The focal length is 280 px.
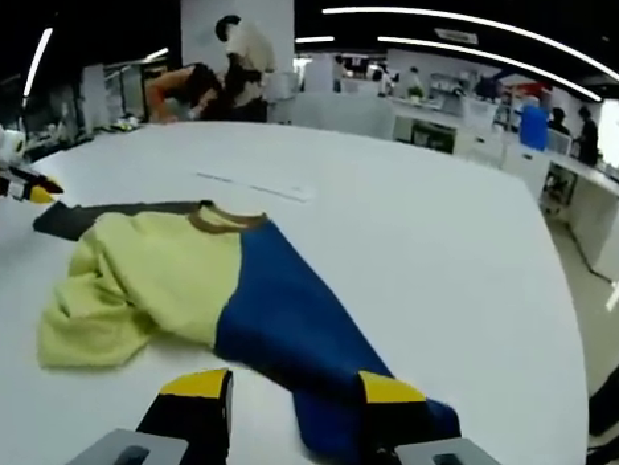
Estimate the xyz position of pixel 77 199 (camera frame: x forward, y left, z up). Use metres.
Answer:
(0.489, 0.540, 0.084)

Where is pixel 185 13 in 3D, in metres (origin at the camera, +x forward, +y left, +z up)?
(2.561, 1.511, 2.883)

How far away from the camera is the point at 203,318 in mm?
204

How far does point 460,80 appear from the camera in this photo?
4513mm

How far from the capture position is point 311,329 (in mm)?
213

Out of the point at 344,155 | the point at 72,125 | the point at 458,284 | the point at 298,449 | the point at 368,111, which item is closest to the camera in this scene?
the point at 298,449

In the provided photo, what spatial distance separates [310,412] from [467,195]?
1.594ft

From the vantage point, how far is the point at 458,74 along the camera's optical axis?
14.763 feet

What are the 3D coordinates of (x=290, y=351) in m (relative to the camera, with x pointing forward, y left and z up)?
(0.185, 0.012, -0.084)

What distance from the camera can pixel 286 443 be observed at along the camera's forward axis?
146 millimetres

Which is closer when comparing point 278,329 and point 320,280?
point 278,329

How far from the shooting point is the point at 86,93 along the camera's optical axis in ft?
11.564

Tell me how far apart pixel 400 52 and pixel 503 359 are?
6.273m

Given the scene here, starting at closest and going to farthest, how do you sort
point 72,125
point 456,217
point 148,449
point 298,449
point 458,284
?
point 148,449 → point 298,449 → point 458,284 → point 456,217 → point 72,125

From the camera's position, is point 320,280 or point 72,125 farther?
point 72,125

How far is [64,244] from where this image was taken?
1.070 feet

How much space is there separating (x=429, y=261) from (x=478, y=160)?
6.403 feet

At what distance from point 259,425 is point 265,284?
0.452 ft

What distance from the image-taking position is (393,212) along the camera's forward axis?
41.2 cm

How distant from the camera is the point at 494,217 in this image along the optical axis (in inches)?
15.92

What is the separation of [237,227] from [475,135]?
2.086 meters

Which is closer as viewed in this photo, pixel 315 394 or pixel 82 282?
pixel 315 394

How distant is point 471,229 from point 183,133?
1.062m
